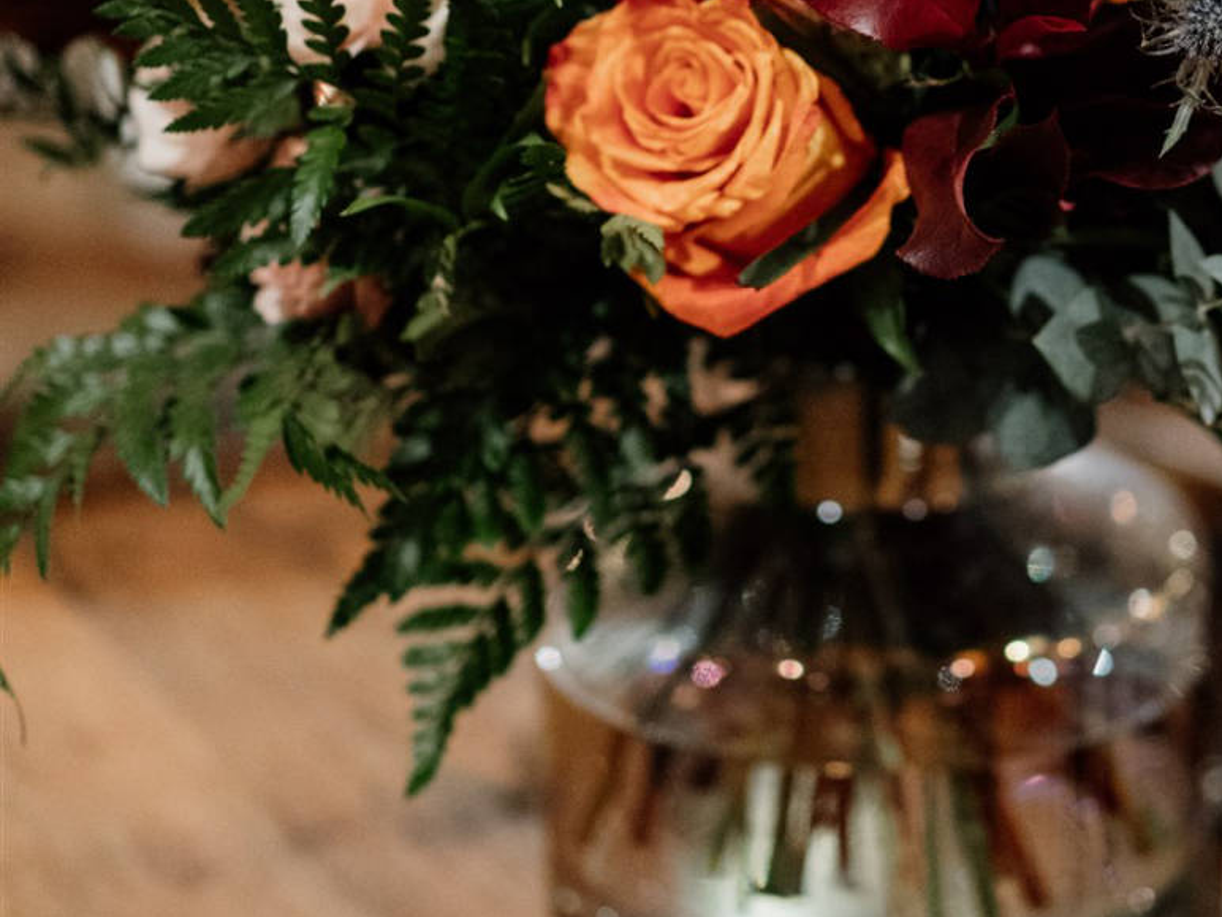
Input: What's the end-to-end length of the orange rose at (716, 149) (m)?
Output: 0.077
Input: What depth would a depth sensor at the camera report for the round glass vase at (893, 772) (m)?
Output: 0.985
Input: Could you work out the distance between the round glass vase at (893, 772) and the orange rose at (716, 149) (m)?
Output: 0.182
